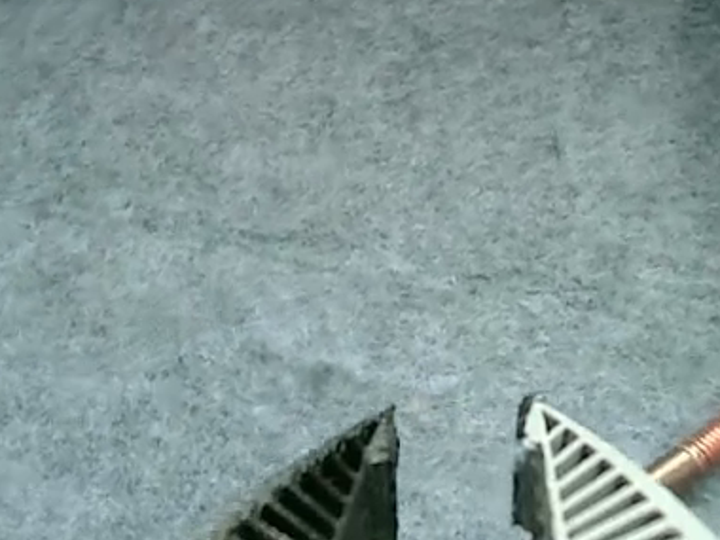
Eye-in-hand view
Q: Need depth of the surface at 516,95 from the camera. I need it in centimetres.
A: About 27.1 centimetres
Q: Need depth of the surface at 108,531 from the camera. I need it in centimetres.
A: About 23.0 centimetres
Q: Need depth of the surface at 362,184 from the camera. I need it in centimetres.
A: About 26.6 centimetres
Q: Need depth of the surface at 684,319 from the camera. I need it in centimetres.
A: About 22.4 centimetres
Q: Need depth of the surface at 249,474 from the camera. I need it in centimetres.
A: About 22.9 centimetres
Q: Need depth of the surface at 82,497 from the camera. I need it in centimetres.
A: About 23.7 centimetres
